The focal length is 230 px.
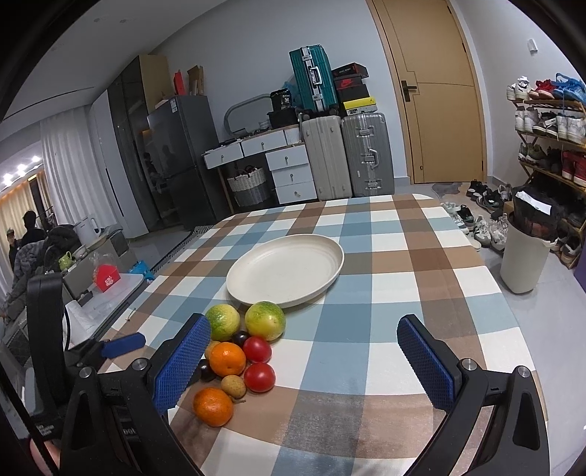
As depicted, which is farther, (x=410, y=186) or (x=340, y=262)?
(x=410, y=186)

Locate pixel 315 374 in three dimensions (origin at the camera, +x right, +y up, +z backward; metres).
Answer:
(0.022, -0.142, -0.205)

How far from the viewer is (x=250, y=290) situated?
0.359 meters

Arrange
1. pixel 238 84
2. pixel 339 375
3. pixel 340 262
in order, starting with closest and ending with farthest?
pixel 339 375 → pixel 340 262 → pixel 238 84

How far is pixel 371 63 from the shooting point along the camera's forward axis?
159.5cm

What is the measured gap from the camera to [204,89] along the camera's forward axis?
2.080 m

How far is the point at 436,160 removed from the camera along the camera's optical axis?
188.5 cm

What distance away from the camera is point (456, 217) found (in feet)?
3.793

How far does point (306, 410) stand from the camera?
169 millimetres

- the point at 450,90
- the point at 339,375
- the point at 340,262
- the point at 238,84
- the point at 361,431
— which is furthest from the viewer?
the point at 238,84

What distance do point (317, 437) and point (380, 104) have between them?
2333 mm

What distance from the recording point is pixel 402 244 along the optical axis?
1.260 ft

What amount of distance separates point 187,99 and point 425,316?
2556 millimetres

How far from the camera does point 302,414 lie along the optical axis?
0.165m

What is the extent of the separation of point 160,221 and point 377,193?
265.8 centimetres

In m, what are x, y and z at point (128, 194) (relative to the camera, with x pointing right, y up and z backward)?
(-2.359, 0.661, -2.571)

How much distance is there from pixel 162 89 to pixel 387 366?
3.105 meters

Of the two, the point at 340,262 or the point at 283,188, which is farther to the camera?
the point at 283,188

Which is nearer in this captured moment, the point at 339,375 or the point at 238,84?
the point at 339,375

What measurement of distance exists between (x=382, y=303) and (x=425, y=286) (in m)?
0.071

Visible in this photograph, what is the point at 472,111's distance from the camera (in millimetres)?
1494

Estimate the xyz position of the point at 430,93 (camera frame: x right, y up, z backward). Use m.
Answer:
(1.304, 1.445, -1.572)

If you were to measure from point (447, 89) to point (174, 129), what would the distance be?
2.752 metres
